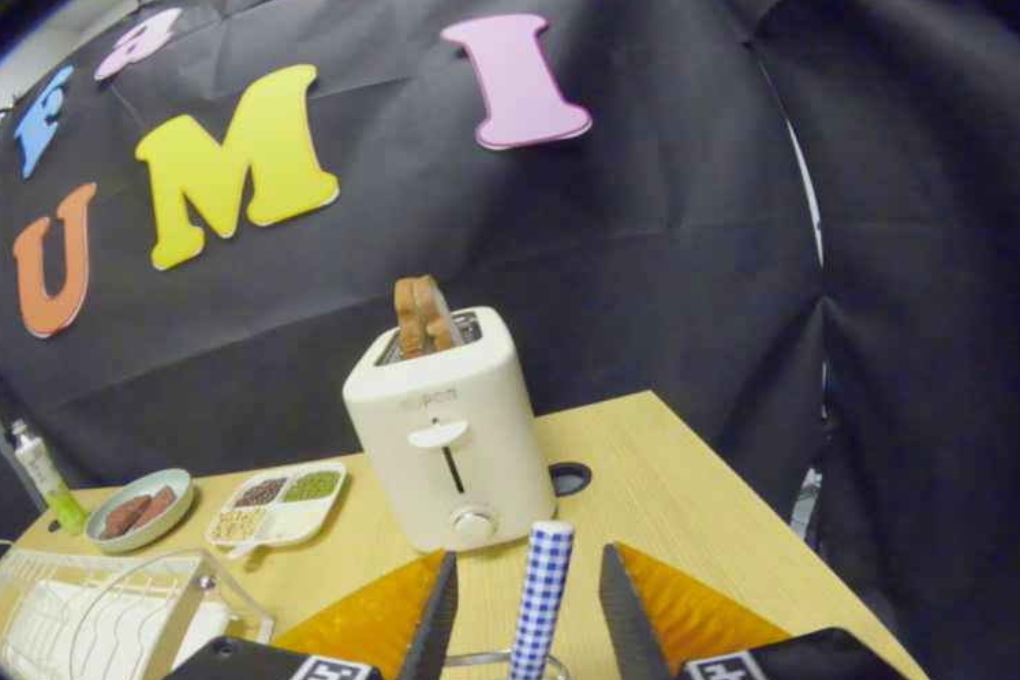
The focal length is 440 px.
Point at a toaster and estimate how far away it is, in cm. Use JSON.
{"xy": [440, 408], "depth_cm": 25.3}
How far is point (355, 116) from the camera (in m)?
0.47
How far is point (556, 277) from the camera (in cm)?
57.5
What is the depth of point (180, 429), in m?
0.56
